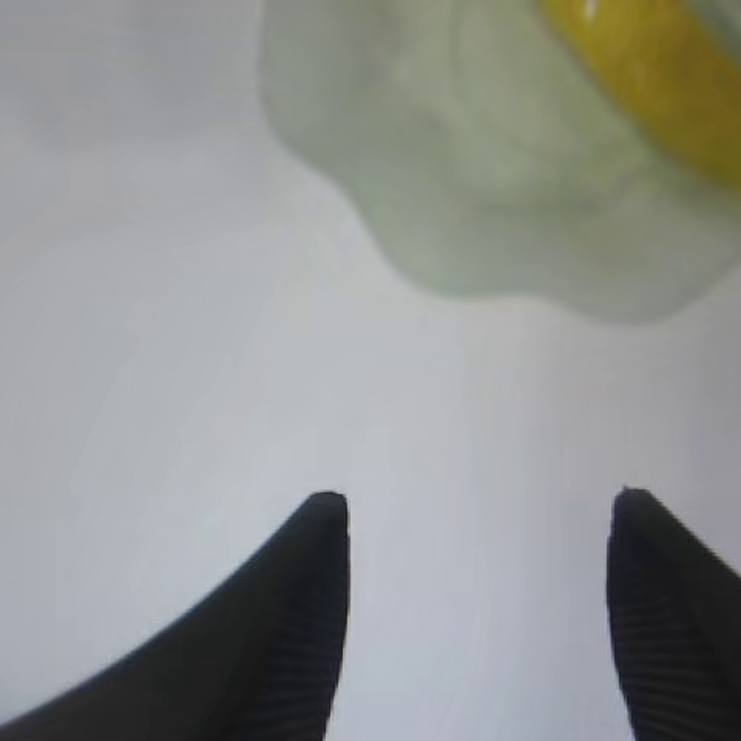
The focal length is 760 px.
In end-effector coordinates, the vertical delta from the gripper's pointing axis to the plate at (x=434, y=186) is 2.5 cm up.
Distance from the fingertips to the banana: 19.0 cm.
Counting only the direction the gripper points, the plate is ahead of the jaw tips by 19.5 cm.
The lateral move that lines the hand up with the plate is 1.6 cm left.
